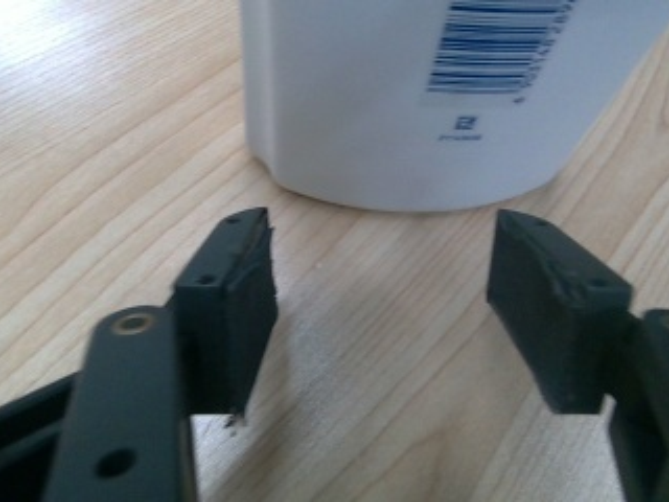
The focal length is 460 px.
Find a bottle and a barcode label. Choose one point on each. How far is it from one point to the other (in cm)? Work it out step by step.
Bottle: pixel (425, 101), depth ~ 9.9 cm
Barcode label: pixel (498, 32), depth ~ 8.4 cm
Offset across the image ~ 1.4 cm
Depth offset = 9.9 - 8.4 = 1.5 cm
Straight-line distance = sqrt(offset across the image**2 + depth offset**2) = sqrt(1.4**2 + 1.5**2) = 2.1 cm
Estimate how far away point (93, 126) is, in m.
0.145
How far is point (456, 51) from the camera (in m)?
0.087
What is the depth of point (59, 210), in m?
0.131
